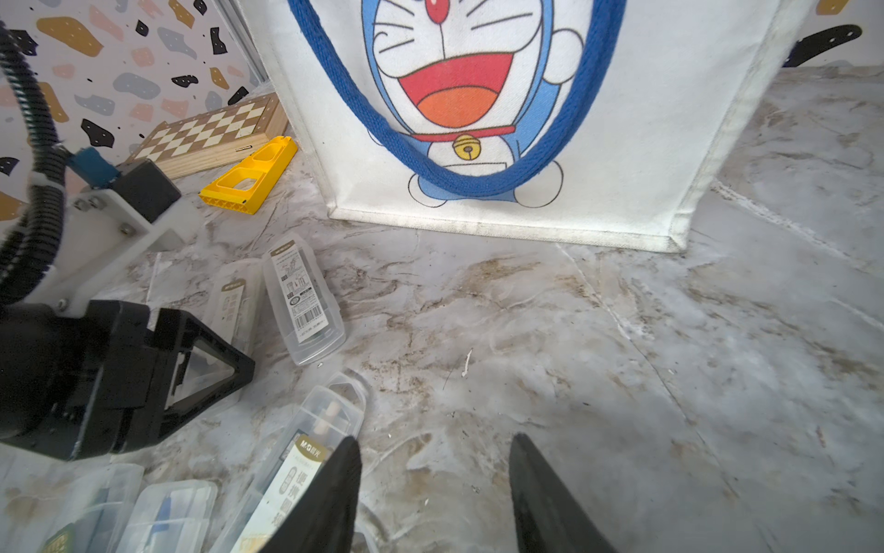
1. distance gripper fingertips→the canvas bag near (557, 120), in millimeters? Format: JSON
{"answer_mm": 150}
